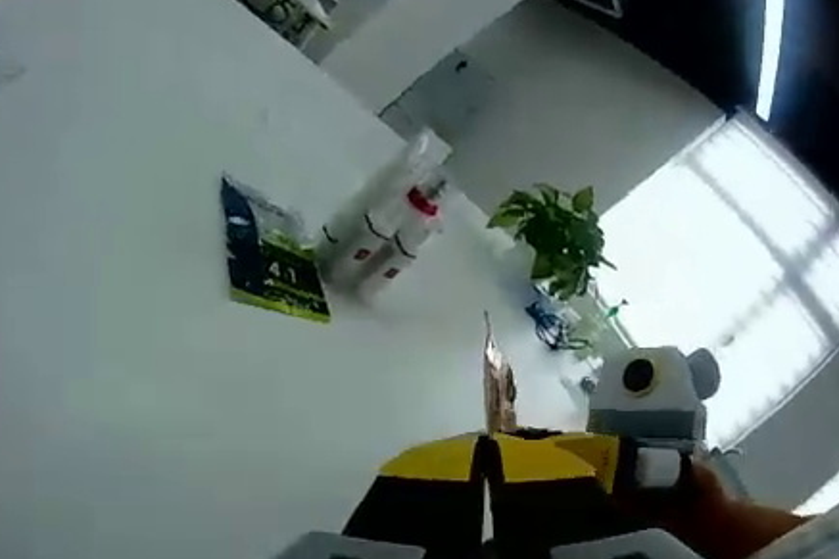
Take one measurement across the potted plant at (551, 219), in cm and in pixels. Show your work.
Real size ≈ 31.2 cm
Endpoints: (529, 192), (591, 270)
Size in pixels = √((591 − 529)² + (270 − 192)²) = 100 px
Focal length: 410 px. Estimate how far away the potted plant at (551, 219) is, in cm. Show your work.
Distance = focal length × real size ÷ size in pixels = 410 × 31.2 ÷ 100 = 127.9 cm
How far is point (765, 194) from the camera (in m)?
2.260
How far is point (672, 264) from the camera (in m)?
2.420
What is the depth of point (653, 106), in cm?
272.9
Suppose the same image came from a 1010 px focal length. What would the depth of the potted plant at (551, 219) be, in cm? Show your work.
Distance = focal length × real size ÷ size in pixels = 1010 × 31.2 ÷ 100 = 315.1 cm
